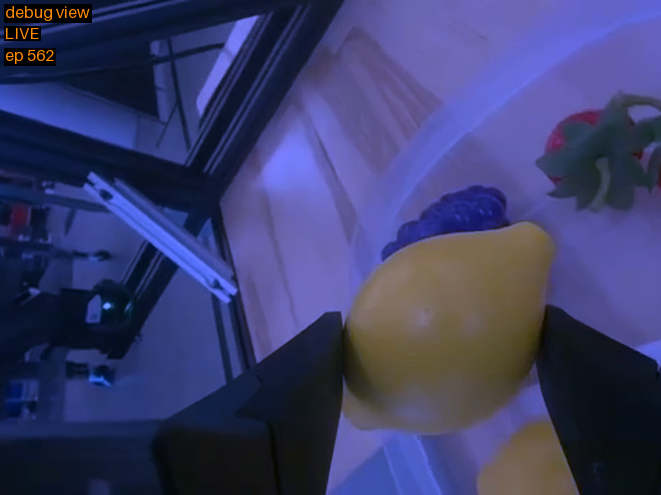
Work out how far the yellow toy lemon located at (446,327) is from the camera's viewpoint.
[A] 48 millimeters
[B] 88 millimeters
[B] 88 millimeters
